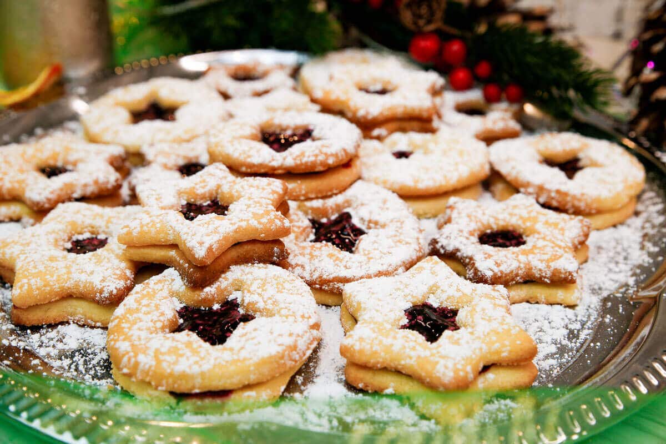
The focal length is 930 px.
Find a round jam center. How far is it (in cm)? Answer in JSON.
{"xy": [212, 321], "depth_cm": 26.9}
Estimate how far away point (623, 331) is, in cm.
28.3
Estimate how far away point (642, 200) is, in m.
0.346
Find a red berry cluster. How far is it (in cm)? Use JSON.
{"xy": [457, 67], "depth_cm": 40.6}
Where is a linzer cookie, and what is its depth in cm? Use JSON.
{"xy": [214, 334], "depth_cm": 26.4}
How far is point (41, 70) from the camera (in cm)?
41.8
